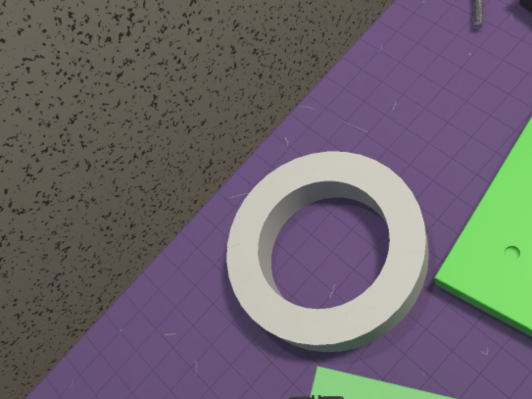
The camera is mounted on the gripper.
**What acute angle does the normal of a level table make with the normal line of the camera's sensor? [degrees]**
31

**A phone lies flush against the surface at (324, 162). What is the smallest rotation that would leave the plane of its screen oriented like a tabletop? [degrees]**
0

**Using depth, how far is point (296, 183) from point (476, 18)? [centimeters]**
16.0

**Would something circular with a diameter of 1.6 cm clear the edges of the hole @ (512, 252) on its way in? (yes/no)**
No

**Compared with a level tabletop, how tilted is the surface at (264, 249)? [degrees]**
90

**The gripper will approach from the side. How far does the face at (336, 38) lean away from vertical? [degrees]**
0

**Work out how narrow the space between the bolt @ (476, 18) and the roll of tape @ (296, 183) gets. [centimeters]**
11.6

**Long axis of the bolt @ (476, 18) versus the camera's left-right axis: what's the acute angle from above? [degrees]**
81

